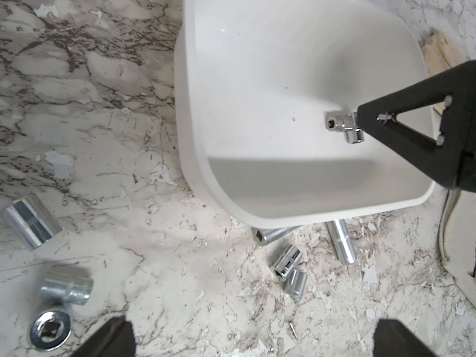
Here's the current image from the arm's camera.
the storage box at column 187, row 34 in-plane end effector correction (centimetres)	left 3.5 / up 7.6
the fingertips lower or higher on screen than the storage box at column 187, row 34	lower
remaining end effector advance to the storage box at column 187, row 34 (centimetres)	10.9
